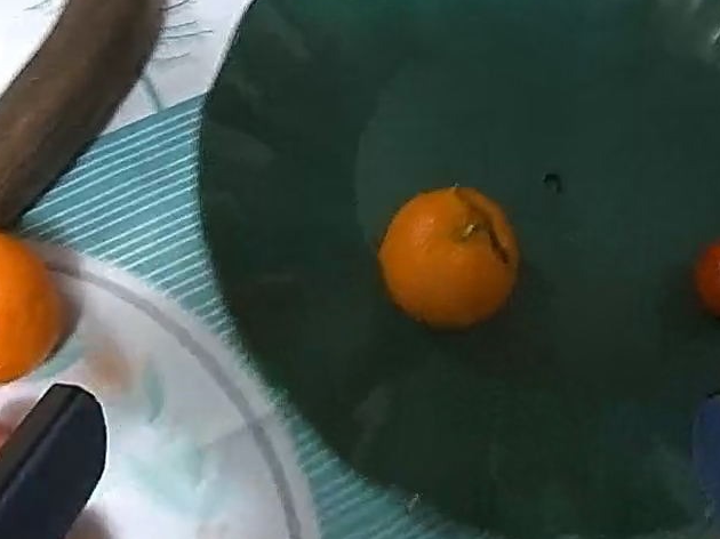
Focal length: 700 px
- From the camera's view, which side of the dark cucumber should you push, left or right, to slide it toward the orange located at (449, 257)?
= left
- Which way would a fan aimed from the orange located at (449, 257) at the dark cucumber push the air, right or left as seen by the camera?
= left
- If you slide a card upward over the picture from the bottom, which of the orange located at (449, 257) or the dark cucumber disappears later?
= the dark cucumber
